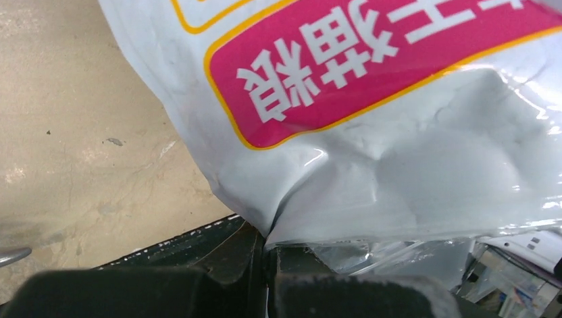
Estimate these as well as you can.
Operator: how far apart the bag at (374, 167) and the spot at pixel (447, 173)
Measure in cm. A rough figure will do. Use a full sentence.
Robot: In the real scene, the bag at (374, 167) and the spot at pixel (447, 173) are separated by 2 centimeters, point to point.
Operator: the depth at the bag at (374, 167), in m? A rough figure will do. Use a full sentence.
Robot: Relative to the camera, the bag at (374, 167) sits at a depth of 0.09 meters.
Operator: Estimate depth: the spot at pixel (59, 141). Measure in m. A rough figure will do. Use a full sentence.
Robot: The distance between the lens and the spot at pixel (59, 141) is 0.27 meters.
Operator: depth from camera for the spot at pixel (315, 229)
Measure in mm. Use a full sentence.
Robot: Looking through the camera, the spot at pixel (315, 229) is about 93 millimeters away.
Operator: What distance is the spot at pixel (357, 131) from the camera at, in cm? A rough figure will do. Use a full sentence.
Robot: Relative to the camera, the spot at pixel (357, 131) sits at a depth of 9 centimeters.
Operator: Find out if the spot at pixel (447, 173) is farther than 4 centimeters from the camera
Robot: yep
